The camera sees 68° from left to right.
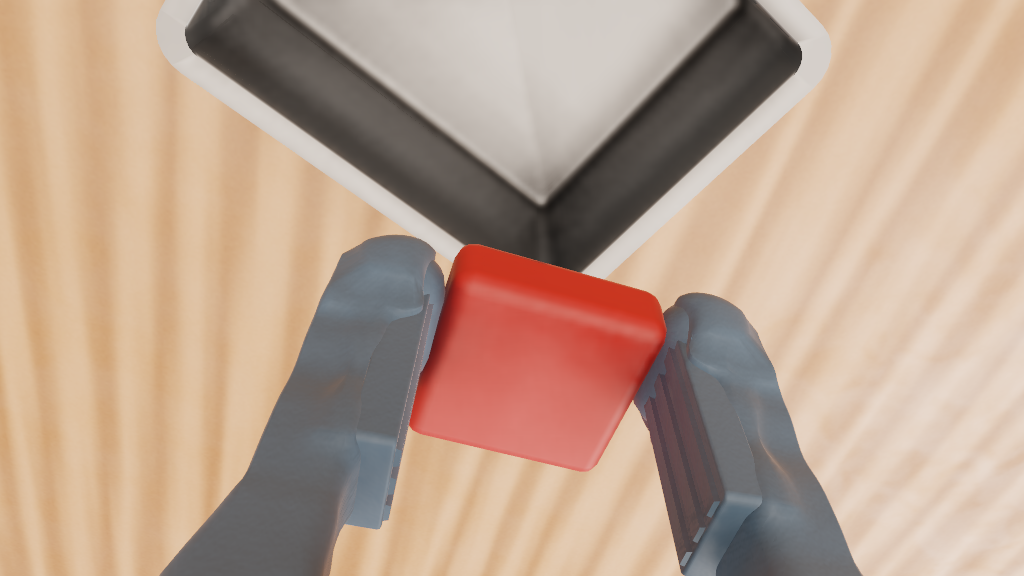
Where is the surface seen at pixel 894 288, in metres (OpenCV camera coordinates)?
(0.193, 0.000, 0.381)

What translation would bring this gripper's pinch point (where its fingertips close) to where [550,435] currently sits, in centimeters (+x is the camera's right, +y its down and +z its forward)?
(0.1, 1.8, 0.1)

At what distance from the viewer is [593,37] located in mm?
311

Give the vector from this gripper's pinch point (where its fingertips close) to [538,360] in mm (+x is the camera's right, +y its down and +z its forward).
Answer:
(-1, 5, -8)

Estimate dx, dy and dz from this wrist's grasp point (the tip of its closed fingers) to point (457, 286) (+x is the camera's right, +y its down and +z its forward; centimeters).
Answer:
(-1.3, -0.6, -1.4)

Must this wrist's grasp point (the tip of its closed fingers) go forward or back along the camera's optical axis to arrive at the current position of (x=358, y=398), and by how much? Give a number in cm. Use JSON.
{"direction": "back", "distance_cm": 3.4}

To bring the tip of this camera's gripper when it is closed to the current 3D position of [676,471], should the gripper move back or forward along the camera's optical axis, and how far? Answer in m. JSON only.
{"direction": "back", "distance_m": 0.019}

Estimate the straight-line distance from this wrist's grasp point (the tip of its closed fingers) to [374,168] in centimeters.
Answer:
16.3

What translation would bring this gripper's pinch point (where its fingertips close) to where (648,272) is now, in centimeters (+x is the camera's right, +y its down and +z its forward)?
(6.3, -1.4, 25.5)

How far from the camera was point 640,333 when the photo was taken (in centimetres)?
11.2

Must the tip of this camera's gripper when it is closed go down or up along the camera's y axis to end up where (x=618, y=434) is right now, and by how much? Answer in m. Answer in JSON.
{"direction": "down", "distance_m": 0.079}

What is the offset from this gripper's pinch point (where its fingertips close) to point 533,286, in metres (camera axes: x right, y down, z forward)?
(-0.002, -0.006, -0.012)

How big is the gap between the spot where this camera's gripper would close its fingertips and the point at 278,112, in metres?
0.165

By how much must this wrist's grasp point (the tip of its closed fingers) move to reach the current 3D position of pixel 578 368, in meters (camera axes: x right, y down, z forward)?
(0.005, 0.006, -0.007)

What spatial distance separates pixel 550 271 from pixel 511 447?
3.1 centimetres

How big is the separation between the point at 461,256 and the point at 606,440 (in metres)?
0.040

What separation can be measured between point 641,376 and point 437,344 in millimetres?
32

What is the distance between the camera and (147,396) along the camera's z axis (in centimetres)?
42.8

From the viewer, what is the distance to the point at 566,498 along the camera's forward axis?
0.471m

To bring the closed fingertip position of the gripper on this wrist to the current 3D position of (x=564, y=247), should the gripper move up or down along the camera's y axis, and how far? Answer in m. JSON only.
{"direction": "up", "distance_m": 0.023}
